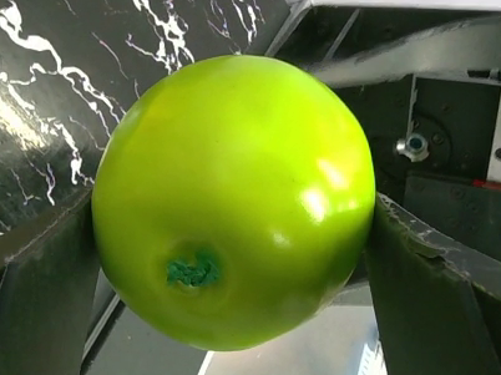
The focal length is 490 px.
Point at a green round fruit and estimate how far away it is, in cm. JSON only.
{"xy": [234, 188], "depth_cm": 10.7}
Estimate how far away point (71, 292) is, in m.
0.12
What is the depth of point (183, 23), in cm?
54.6
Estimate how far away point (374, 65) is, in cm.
18.1
